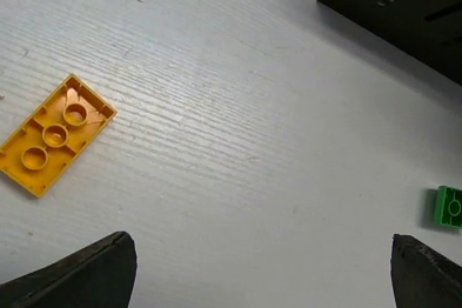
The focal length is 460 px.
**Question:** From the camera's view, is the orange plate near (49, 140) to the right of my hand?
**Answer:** no

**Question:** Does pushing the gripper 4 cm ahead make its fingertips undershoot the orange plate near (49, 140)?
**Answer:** yes

